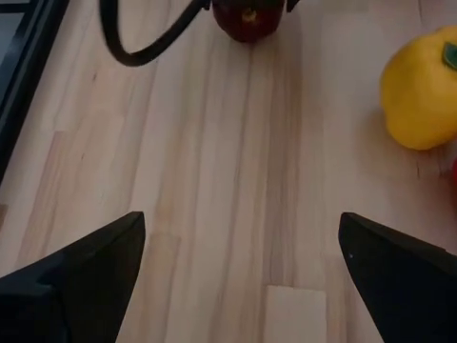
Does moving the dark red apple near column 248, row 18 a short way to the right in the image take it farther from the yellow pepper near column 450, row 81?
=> No.
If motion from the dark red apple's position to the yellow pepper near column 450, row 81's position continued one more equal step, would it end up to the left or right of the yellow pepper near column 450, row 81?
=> Right.
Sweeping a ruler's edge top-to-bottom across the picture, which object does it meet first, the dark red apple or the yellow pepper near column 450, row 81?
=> The dark red apple.
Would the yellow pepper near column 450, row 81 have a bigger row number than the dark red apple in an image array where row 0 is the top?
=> Yes.
